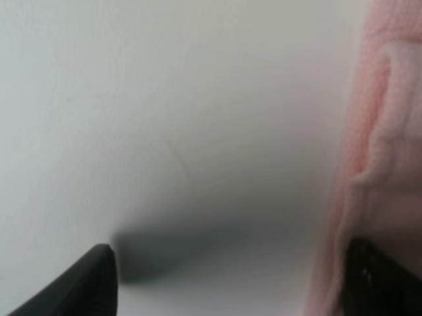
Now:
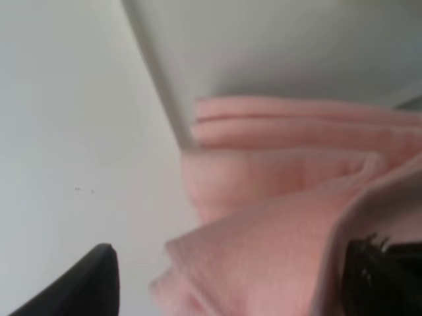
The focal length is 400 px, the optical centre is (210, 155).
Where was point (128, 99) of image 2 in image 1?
out of view
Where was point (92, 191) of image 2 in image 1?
out of view
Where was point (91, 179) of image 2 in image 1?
out of view
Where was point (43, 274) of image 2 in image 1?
[105, 56]
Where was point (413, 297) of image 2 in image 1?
on the gripper
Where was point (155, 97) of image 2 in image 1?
out of view
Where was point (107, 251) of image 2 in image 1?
on the gripper
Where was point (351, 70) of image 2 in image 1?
out of view
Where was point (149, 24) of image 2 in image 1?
out of view
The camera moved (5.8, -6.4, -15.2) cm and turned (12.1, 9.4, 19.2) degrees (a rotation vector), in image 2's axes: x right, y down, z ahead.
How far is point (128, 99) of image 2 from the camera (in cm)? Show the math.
Match in image 1: out of view, so can't triangulate
Depth by eye ≈ 24.3 cm
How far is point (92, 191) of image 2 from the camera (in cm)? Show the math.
Match in image 1: out of view, so can't triangulate
Depth by eye ≈ 24.6 cm
